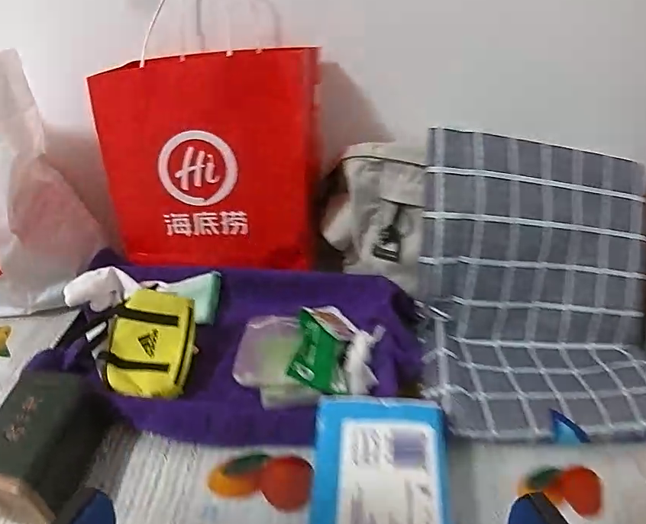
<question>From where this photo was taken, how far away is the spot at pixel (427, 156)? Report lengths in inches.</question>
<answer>17.1 in</answer>
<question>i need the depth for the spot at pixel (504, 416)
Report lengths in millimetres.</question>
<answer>361 mm</answer>
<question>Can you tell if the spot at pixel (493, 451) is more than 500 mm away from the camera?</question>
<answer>nope</answer>
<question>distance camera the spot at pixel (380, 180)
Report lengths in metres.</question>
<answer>0.497 m</answer>
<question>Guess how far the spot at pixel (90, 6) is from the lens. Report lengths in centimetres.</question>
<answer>49.3 cm</answer>
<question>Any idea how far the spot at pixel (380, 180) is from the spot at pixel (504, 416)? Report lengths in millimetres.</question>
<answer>270 mm</answer>
